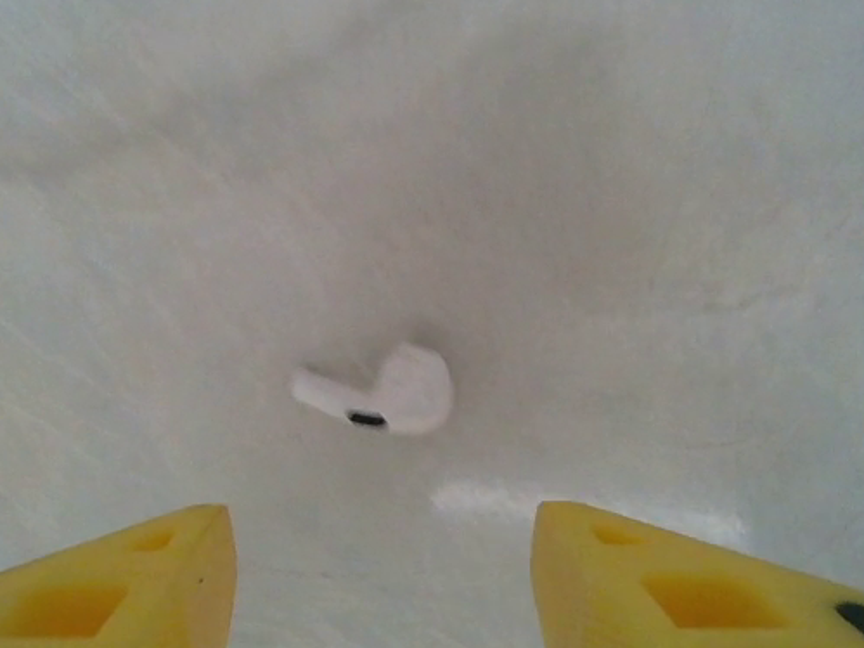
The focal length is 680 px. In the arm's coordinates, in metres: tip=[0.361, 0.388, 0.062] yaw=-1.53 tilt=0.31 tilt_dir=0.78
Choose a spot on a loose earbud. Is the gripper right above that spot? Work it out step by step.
Loose earbud: at (386, 390)
Going straight down, the gripper lands at: (427, 403)
Offset right in the picture ≈ -0.008 m
Offset up in the picture ≈ 0.001 m
Picture right, in the arm's axes = (cos(yaw), sin(yaw)) = (cos(-1.53), sin(-1.53)) = (0.041, -0.999)
Picture up, in the arm's axes = (-sin(yaw), cos(yaw)) = (0.999, 0.041)
Move = offset right × picture right + offset up × picture up = -0.008 × (0.041, -0.999) + 0.001 × (0.999, 0.041) = (0.001, 0.008) m
New position = tip + move = (0.361, 0.388) + (0.001, 0.008) = (0.362, 0.396) m
Length of the move = √(0.001² + 0.008²) = 0.008 m
Lined up (within 0.02 m)? 0.008 < 0.02, so yes
